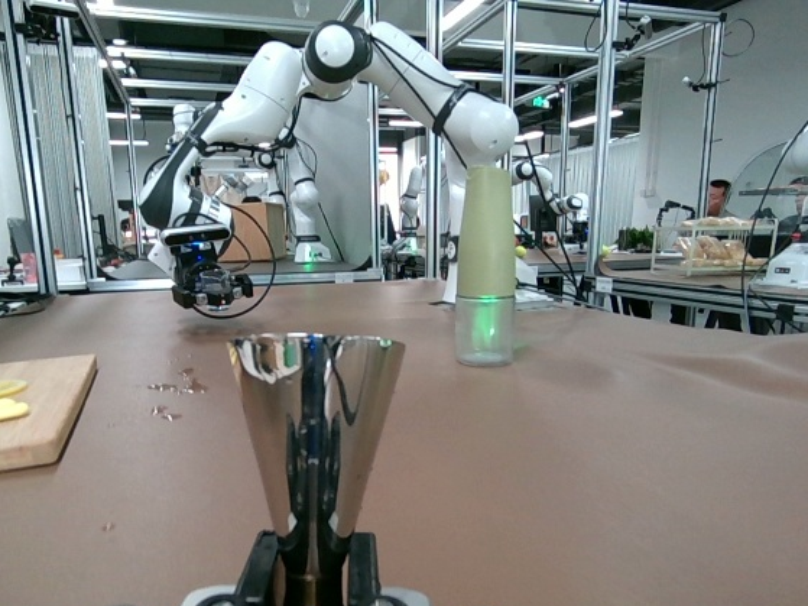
> Sweeping the jigger closer to the bottle at 484,300: fingers go on which side of the jigger, left or right, in the camera view?
left
> If the image were rotated 180 degrees in its own plane, which side of the bottle at 484,300 would the jigger be on, left or right?
right
> Of the statements the jigger is nearer or the bottle at 484,300 is nearer, regarding closeness to the lens, which one is an error?
the bottle is nearer
